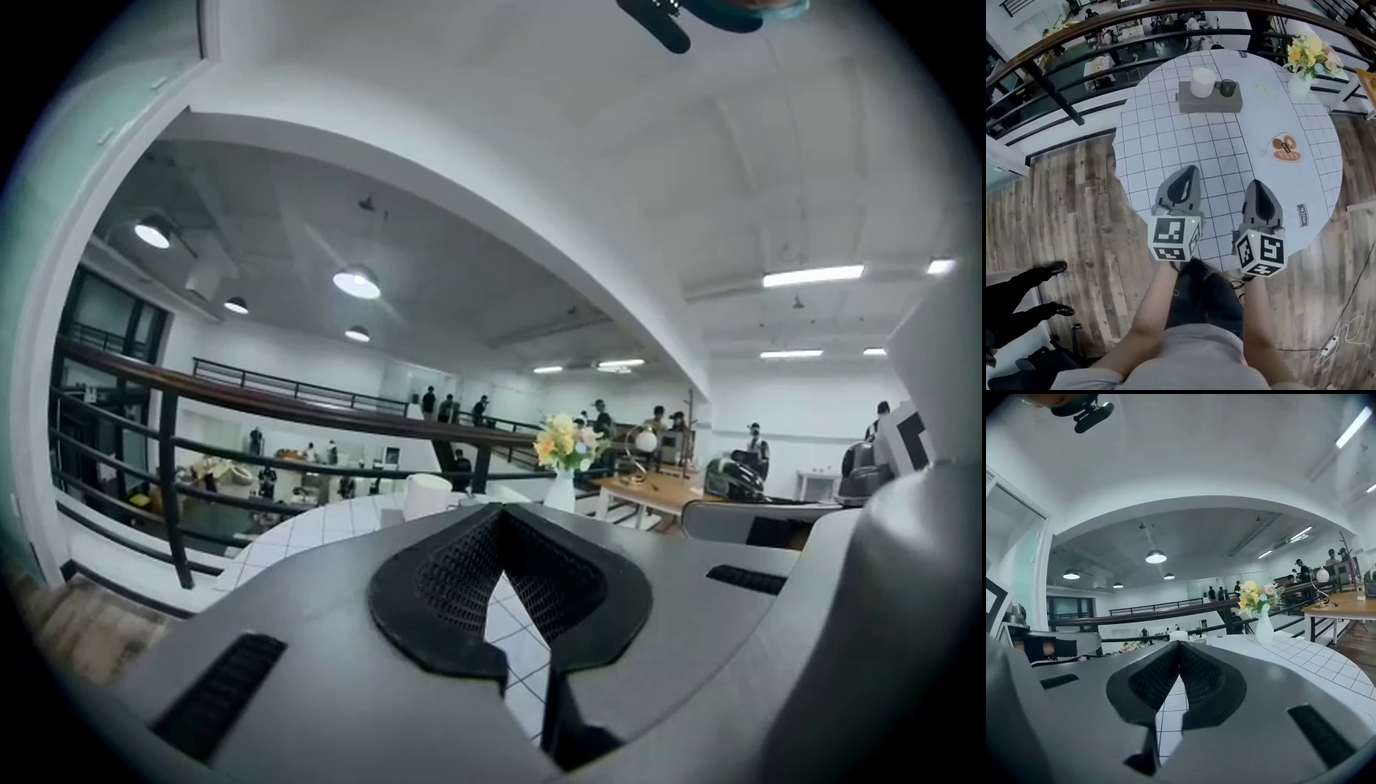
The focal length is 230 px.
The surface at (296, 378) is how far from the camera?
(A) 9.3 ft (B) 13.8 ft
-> B
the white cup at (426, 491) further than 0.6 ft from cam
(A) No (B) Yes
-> B
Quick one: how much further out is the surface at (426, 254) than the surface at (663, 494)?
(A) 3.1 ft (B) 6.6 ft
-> B
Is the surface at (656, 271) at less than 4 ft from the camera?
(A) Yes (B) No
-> B
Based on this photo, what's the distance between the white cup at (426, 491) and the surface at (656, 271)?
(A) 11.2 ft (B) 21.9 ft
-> A
